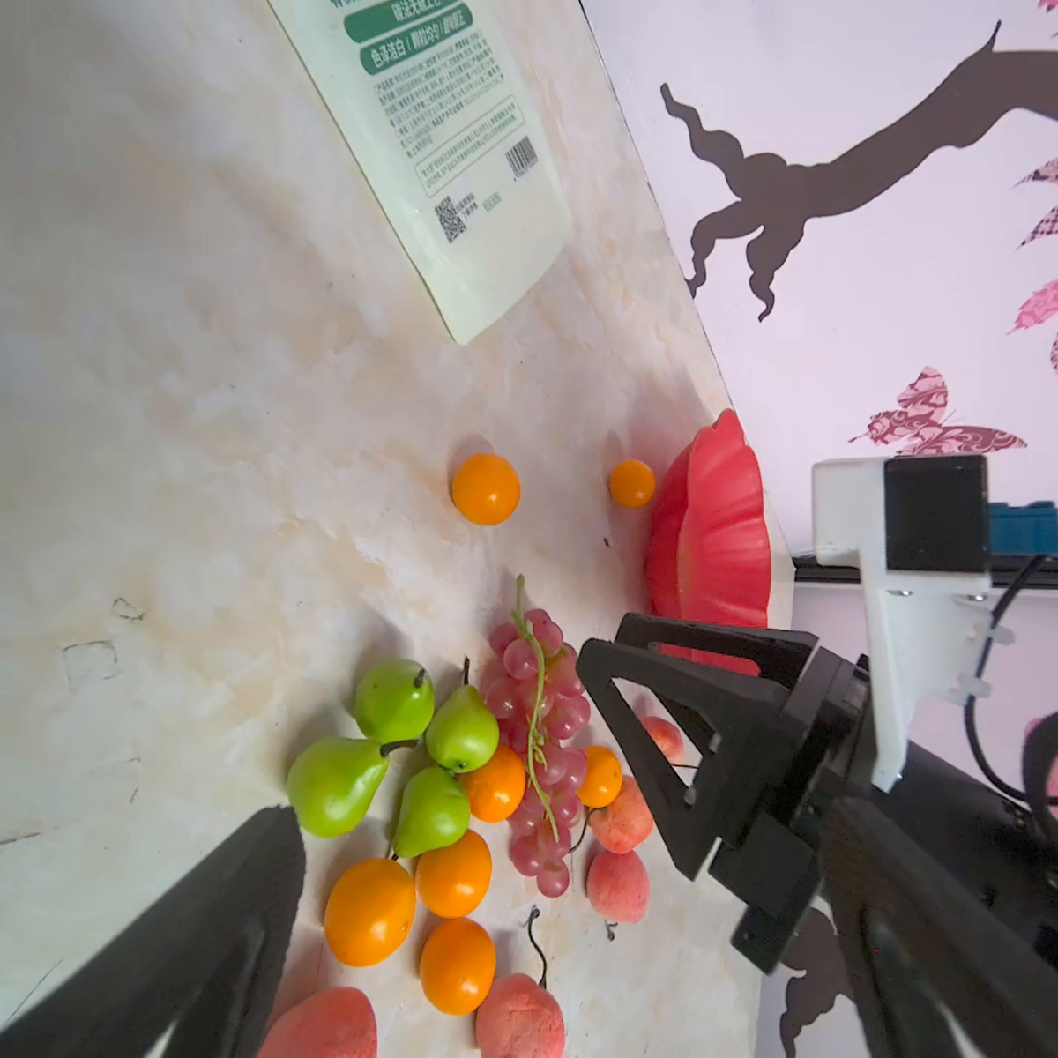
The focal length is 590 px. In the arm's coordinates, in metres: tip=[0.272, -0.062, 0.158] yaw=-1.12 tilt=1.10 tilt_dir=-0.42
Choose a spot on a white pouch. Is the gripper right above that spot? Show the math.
White pouch: at (411, 63)
Spot straight below the gripper: (133, 733)
Gap right in the picture: about 0.077 m
Gap up in the picture: about 0.255 m
Picture right, in the arm's axes = (cos(yaw), sin(yaw)) = (cos(-1.12), sin(-1.12)) = (0.436, -0.900)
Picture up, in the arm's axes = (-sin(yaw), cos(yaw)) = (0.900, 0.436)
Move = gap right * picture right + gap up * picture up = 0.077 * (0.436, -0.900) + 0.255 * (0.900, 0.436) = (0.263, 0.042) m
Goal = tip + move = (0.272, -0.062) + (0.263, 0.042) = (0.535, -0.020) m
Length of the move = sqrt(0.263^2 + 0.042^2) = 0.266 m
Lined up (within 0.02 m)? 0.266 >= 0.02, so no
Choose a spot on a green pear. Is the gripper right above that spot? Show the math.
Green pear: at (464, 733)
Spot straight below the gripper: (133, 733)
Gap right in the picture: about 0.118 m
Gap up in the picture: about -0.018 m
Picture right, in the arm's axes = (cos(yaw), sin(yaw)) = (cos(-1.12), sin(-1.12)) = (0.436, -0.900)
Picture up, in the arm's axes = (-sin(yaw), cos(yaw)) = (0.900, 0.436)
Move = gap right * picture right + gap up * picture up = 0.118 * (0.436, -0.900) + (-0.018) * (0.900, 0.436) = (0.035, -0.114) m
Goal = tip + move = (0.272, -0.062) + (0.035, -0.114) = (0.307, -0.176) m
Length of the move = sqrt(0.035^2 + (-0.114)^2) = 0.119 m
Lined up (within 0.02 m)? 0.119 >= 0.02, so no
